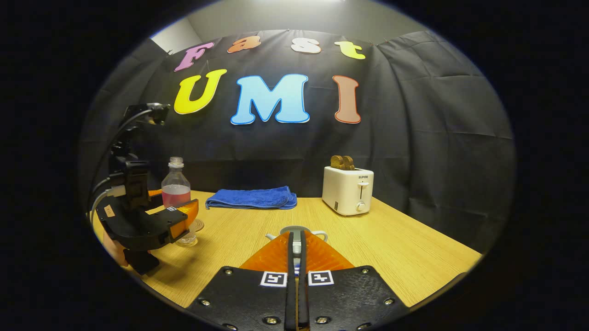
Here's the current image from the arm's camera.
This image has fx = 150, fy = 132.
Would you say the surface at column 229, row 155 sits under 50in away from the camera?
Yep
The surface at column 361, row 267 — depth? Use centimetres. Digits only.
6.1
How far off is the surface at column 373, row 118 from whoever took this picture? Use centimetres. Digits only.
66.0
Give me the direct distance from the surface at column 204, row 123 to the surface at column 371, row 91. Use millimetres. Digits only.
906
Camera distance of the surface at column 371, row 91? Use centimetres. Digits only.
63.6
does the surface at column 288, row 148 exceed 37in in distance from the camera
Nope
